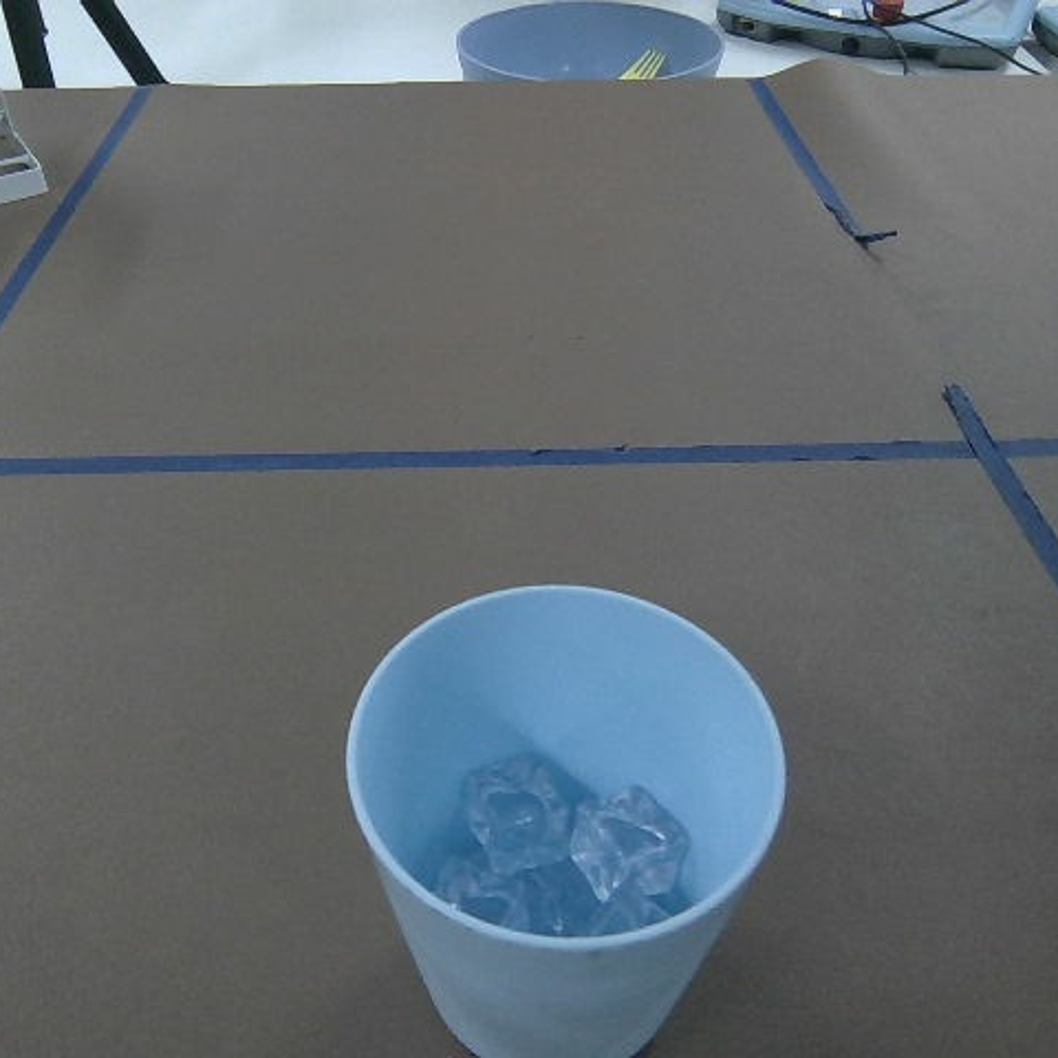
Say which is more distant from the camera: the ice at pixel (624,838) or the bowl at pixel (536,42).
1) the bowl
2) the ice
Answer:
1
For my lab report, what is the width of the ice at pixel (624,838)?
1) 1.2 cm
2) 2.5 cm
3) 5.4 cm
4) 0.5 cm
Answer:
2
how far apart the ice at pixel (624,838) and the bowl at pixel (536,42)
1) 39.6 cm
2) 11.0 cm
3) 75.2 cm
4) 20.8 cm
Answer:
3
